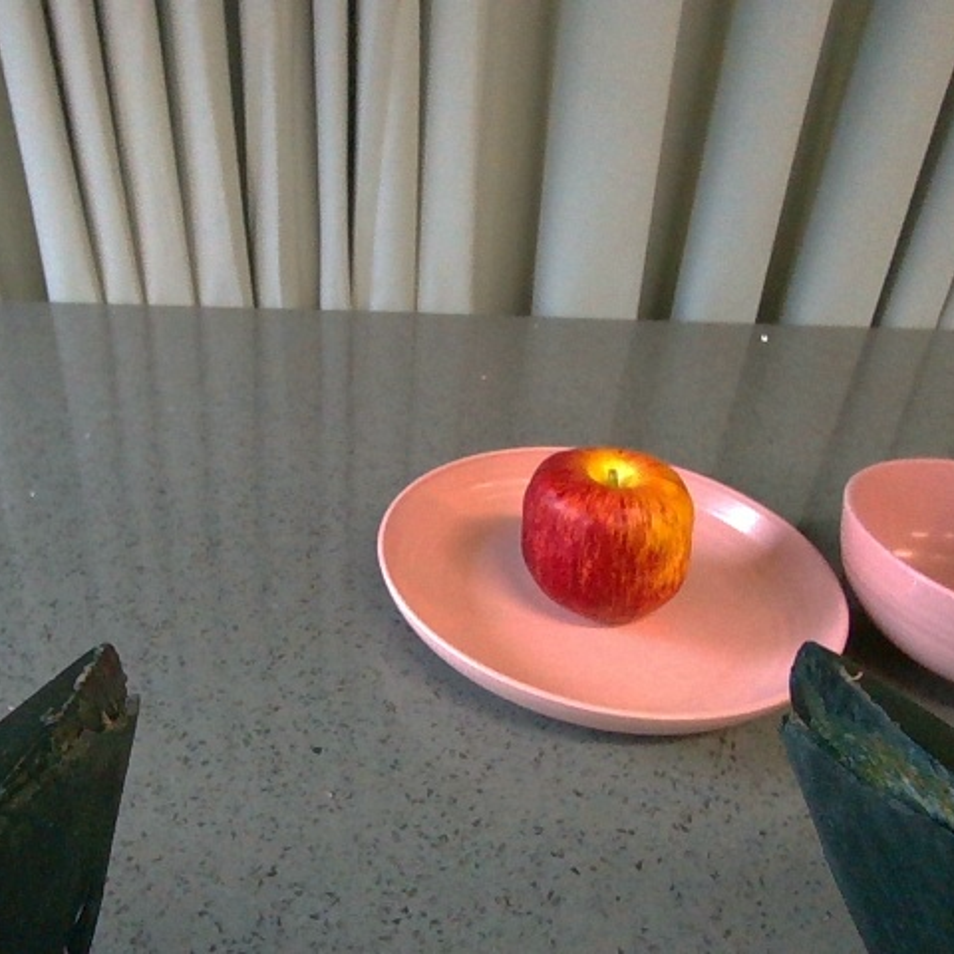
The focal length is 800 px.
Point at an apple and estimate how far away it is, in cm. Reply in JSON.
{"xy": [605, 531], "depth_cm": 30.4}
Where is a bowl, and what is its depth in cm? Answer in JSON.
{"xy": [923, 521], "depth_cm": 37.0}
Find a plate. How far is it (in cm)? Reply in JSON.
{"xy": [702, 664], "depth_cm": 31.5}
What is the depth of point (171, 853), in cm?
24.0
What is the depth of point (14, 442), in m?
0.48
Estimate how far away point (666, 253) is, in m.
0.71
